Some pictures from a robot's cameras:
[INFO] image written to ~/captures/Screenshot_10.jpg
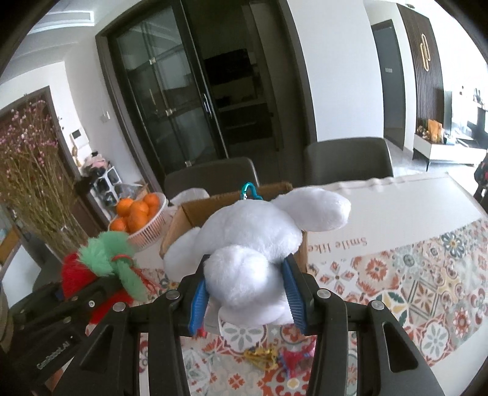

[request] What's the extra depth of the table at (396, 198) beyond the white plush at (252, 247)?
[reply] About 33 cm
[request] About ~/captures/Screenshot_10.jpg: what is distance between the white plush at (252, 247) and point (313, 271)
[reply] About 30 cm
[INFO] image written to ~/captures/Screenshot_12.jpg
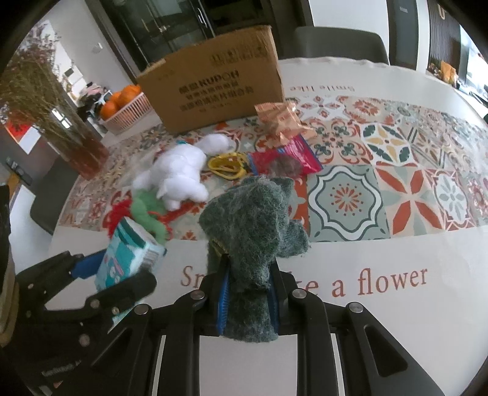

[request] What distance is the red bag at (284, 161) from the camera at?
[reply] About 21 cm
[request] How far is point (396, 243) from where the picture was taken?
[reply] About 15 cm
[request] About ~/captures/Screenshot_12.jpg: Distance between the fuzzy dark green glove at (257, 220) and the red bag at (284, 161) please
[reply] About 13 cm
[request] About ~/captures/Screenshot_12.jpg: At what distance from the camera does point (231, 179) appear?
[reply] About 24 cm
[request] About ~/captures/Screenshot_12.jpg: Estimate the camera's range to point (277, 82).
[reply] About 24 cm
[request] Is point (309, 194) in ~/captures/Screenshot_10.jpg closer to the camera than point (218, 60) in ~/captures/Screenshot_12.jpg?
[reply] Yes
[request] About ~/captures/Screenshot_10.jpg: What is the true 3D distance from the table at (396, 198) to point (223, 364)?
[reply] About 61 cm
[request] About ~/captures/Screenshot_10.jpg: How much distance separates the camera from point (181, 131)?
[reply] About 143 cm
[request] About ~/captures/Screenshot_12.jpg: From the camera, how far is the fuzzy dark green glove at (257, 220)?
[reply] About 9 cm
